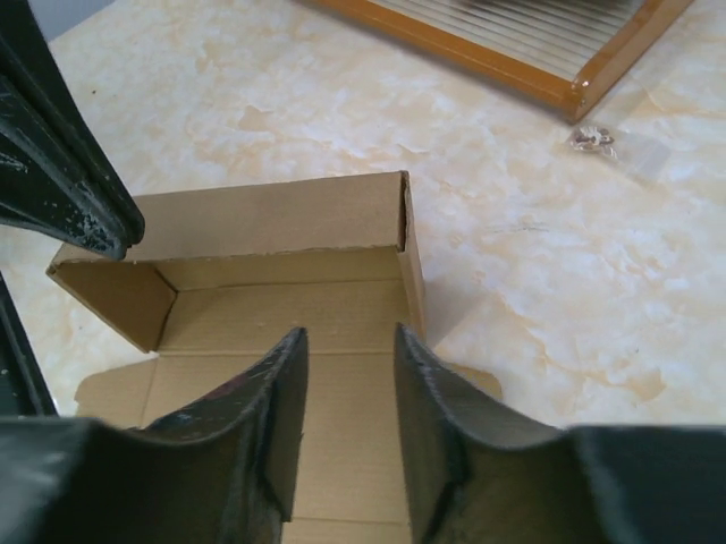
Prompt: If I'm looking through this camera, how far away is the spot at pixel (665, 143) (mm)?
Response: Approximately 298 millimetres

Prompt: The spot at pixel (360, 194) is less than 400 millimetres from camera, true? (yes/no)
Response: Yes

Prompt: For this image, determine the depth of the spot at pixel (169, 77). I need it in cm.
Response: Approximately 44.2 centimetres

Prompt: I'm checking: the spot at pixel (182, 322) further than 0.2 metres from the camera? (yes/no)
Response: Yes

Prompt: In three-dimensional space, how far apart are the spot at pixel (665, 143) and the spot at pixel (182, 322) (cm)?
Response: Approximately 35.2 centimetres

